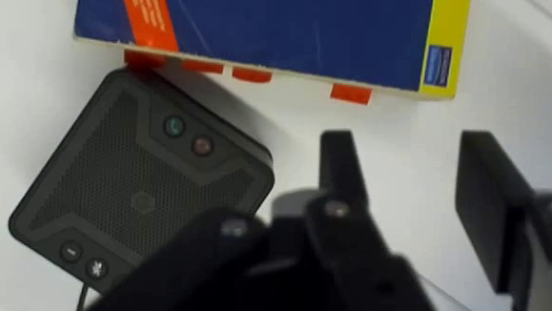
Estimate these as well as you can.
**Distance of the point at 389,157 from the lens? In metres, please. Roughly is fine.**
0.49 m.

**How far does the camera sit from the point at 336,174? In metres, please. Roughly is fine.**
0.15 m.

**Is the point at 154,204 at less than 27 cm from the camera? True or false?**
False.

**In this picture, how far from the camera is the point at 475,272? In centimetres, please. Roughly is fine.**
52 cm.

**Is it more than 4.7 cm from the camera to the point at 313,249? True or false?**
True.

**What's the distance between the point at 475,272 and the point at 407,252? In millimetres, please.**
53 mm.

